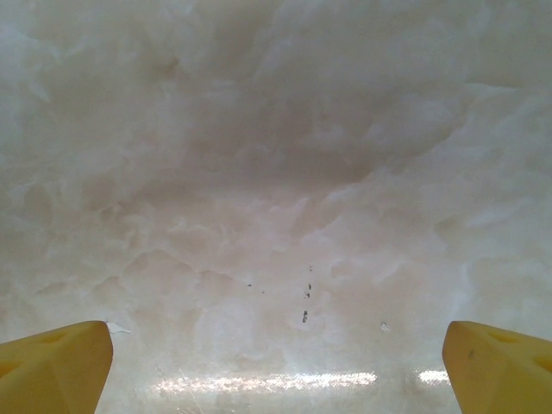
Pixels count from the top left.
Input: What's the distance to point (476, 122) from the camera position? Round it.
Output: Approximately 6in.
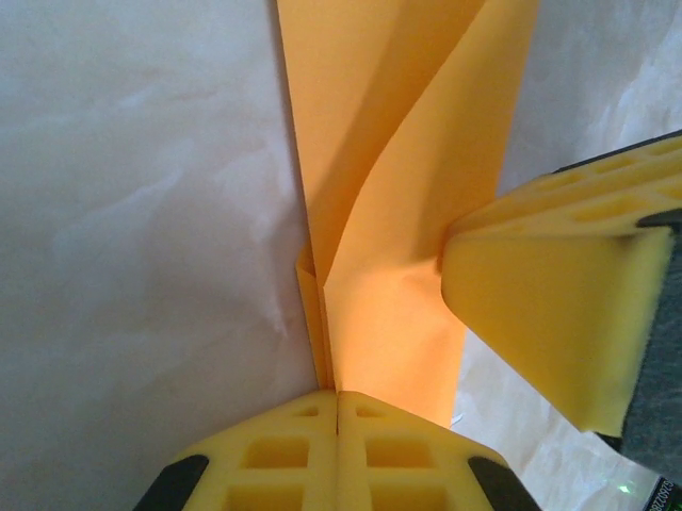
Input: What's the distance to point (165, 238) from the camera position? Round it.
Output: Approximately 3in.
